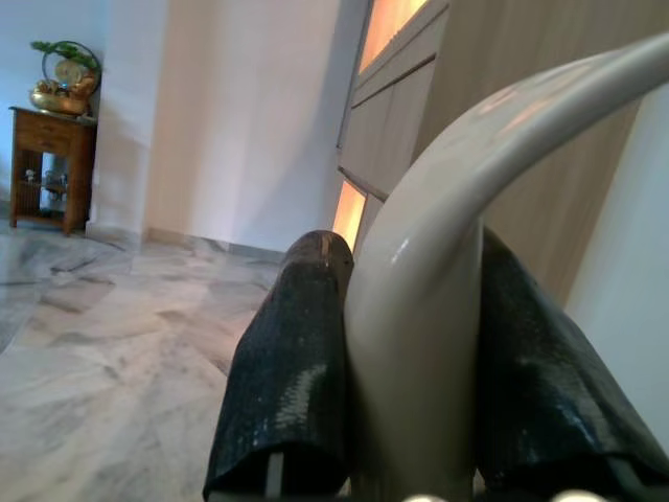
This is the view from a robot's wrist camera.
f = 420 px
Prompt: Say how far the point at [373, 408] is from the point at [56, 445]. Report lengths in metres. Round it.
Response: 1.26m

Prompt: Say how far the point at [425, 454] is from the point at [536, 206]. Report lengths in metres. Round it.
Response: 0.91m

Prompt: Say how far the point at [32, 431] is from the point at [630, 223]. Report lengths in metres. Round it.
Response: 1.44m

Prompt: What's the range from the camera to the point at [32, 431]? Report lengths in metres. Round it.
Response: 1.05m

